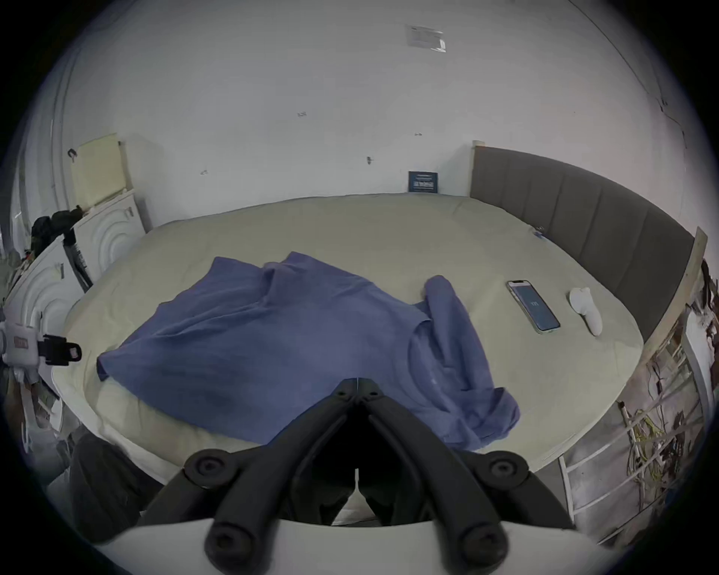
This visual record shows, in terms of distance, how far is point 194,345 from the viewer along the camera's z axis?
26.5cm

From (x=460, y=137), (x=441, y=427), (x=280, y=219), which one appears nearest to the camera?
(x=441, y=427)

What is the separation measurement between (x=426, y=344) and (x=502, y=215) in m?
0.74

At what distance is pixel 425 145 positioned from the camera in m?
0.97

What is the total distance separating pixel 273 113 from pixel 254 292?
103.7 cm

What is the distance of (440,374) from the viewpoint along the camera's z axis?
238 mm

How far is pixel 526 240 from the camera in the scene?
20.83 inches

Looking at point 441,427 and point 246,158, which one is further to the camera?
point 246,158

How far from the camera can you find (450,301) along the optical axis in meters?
0.31

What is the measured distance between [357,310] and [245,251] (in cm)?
40.1

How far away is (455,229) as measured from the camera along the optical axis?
0.62m

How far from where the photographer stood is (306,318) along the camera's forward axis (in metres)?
0.32

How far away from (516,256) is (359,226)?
47.3 cm

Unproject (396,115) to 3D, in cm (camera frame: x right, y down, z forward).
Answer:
(19.0, -90.3, 86.3)

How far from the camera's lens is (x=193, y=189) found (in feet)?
3.16

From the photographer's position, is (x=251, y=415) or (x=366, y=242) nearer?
(x=251, y=415)

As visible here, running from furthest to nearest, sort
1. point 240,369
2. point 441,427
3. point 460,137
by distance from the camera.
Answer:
point 460,137 > point 240,369 > point 441,427

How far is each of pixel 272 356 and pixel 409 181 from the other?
45.11 inches

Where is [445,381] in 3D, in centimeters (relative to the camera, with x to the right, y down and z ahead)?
(10.4, 11.4, 23.0)

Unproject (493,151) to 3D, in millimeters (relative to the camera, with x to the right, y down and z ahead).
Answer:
(643, -656, 756)

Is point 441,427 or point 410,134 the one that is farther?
point 410,134

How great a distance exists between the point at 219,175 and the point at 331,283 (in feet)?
3.78

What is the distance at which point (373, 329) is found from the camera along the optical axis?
302 mm
